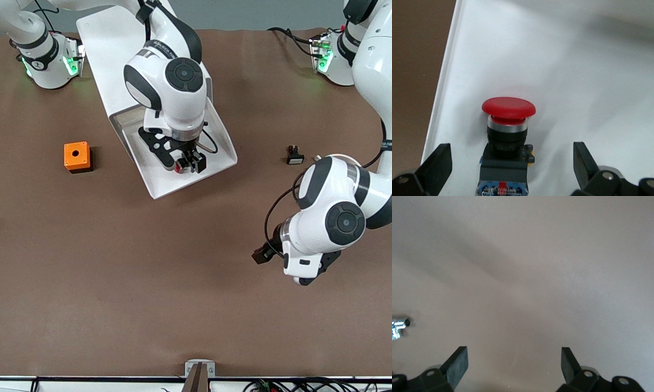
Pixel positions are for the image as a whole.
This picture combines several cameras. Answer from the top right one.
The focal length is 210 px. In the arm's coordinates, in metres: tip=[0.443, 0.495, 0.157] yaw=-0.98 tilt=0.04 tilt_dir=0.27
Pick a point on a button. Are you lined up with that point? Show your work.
Button: at (507, 144)
Where the gripper would land: (512, 146)
Error right in the image ≈ -0.002 m
Error up in the image ≈ 0.010 m
Image right, in the arm's axes = (cos(yaw), sin(yaw)) = (cos(-0.98), sin(-0.98)) = (0.557, -0.830)
Image up, in the arm's axes = (-sin(yaw), cos(yaw)) = (0.830, 0.557)
Move = error right × image right + error up × image up = -0.002 × (0.557, -0.830) + 0.010 × (0.830, 0.557) = (0.007, 0.007) m
Target = tip + move = (0.443, 0.495) + (0.007, 0.007) = (0.450, 0.502) m
Length of the move = √(0.007² + 0.007²) = 0.010 m
Lined up (within 0.02 m)? 0.010 < 0.02, so yes
